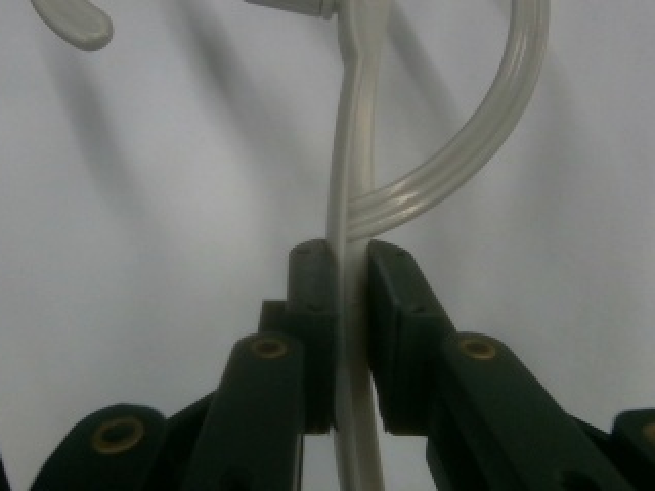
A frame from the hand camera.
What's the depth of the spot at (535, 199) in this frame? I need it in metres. About 0.160 meters
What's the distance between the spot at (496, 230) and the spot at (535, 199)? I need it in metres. About 0.018 meters
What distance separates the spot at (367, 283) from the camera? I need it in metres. About 0.088 meters
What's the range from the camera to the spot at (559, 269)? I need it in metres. About 0.156 meters
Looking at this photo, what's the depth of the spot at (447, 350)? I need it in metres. About 0.067 meters
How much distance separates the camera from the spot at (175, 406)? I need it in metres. About 0.140 meters
